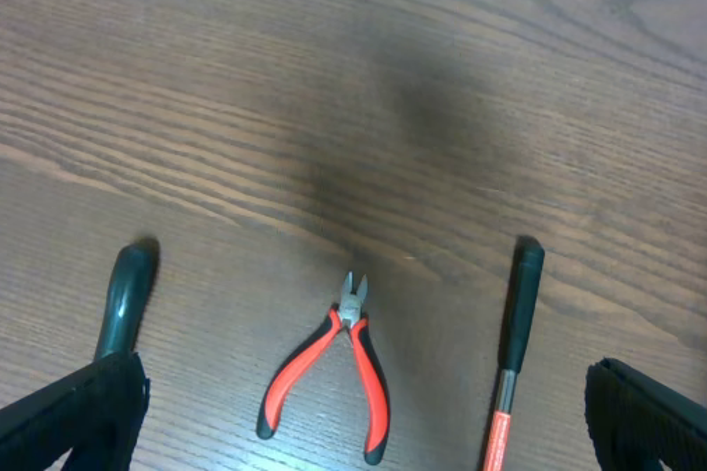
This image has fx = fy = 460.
**Question:** Say right or left: where are the gripper jaws relative to the black handle at pixel [133, 274] in the photo?
**Answer:** right

**Question:** Taking the black handle at pixel [133, 274] as reference, does the curved black-and-red handle at pixel [303, 357] lie to the right or left of it in the picture?
**Answer:** right

**Question:** Take the black handle at pixel [133, 274] as the reference point: in the frame, is the curved black-and-red handle at pixel [303, 357] up or down from it?
**Answer:** down

**Question:** Can you tell me whether moving the gripper 0.33 m forward would bring its fingertips beyond the curved black-and-red handle at pixel [303, 357]? Yes or no?
**Answer:** yes

**Question:** Advancing 0.08 m: do the gripper fingertips stop short of the black handle at pixel [133, 274]? Yes or no?
**Answer:** yes

